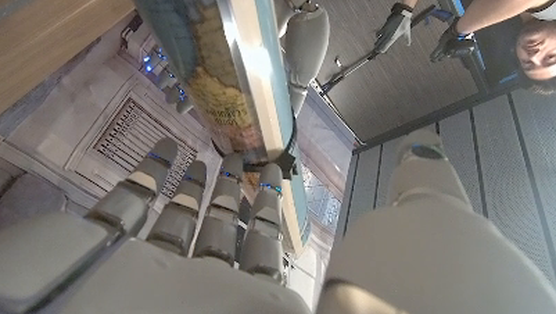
pixel x=527, y=117 or pixel x=366, y=71 farther away	Pixel x=366, y=71
pixel x=132, y=25 vs pixel x=361, y=132 nearer	Pixel x=132, y=25
measured depth of pixel x=348, y=47	7.0 feet
